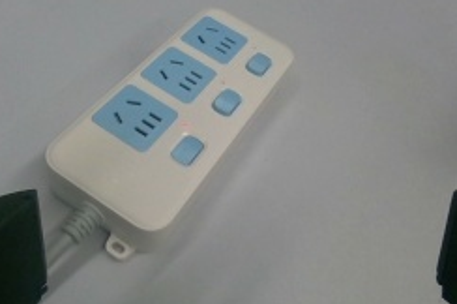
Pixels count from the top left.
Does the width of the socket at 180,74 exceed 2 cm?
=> Yes.
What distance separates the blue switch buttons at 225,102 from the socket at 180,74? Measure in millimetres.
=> About 32 mm.
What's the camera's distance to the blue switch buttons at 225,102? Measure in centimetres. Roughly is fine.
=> About 23 cm.
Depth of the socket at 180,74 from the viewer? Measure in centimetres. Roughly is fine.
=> About 24 cm.
